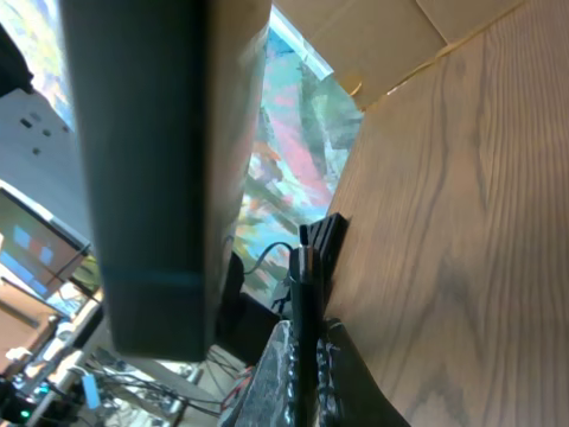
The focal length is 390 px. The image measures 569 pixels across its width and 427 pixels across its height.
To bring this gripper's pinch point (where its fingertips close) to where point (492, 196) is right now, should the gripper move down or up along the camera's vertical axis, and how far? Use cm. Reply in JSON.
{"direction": "up", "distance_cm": 5.1}

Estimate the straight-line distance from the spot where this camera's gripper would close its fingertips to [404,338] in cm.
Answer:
26.8

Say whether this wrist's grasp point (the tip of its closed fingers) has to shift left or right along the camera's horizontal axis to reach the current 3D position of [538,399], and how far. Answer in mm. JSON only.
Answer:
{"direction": "right", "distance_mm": 148}

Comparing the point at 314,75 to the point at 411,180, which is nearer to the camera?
the point at 411,180

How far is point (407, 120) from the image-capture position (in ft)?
2.05

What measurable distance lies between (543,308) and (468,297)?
0.06m

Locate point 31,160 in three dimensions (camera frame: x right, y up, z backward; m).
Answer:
(-0.196, 0.041, -0.304)

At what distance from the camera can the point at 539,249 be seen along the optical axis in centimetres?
28.4

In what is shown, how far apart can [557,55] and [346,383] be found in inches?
20.15

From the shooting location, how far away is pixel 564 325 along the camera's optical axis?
236mm

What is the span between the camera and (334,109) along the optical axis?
2.854 ft

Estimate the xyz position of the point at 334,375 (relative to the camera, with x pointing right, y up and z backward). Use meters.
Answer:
(0.009, -0.028, -0.067)

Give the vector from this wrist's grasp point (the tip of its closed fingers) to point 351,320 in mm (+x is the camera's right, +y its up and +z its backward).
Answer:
(67, -79, -308)

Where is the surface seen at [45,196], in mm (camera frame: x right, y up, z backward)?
(-184, 13, -302)

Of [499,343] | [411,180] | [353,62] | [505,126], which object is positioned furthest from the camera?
[353,62]

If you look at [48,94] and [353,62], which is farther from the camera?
[48,94]

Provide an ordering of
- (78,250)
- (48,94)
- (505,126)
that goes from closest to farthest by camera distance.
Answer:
(505,126) < (48,94) < (78,250)

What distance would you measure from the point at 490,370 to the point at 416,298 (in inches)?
4.02

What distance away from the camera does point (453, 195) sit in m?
0.41

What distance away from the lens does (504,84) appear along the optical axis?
46.8cm

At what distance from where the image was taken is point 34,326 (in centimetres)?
379.0

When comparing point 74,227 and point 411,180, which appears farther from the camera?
point 411,180

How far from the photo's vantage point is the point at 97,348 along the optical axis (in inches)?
53.15

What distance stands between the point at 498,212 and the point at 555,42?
0.26 metres

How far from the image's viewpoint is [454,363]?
0.915ft

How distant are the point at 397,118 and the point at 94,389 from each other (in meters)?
1.29

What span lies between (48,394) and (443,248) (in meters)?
1.34
